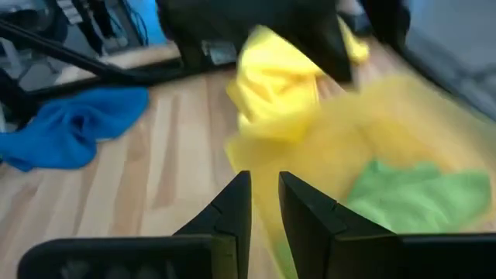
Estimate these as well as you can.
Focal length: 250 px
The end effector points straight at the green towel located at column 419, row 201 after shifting 0.152 m right and 0.082 m down.
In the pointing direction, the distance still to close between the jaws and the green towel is 0.105 m.
